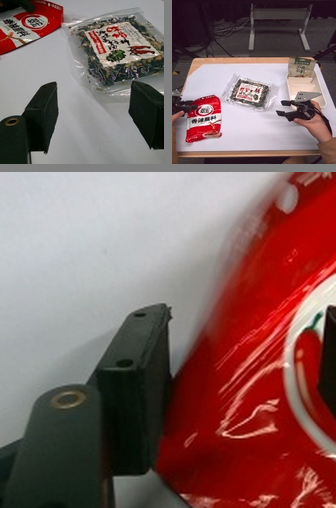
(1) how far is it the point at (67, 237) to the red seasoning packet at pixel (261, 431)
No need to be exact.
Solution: 0.08 metres
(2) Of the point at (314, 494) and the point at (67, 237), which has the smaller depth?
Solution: the point at (314, 494)
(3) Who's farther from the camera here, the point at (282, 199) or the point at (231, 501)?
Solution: the point at (282, 199)
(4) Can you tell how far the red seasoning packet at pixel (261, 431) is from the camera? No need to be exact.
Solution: 0.09 metres
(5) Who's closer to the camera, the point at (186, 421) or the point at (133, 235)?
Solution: the point at (186, 421)
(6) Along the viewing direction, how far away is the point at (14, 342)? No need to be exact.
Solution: 0.11 metres
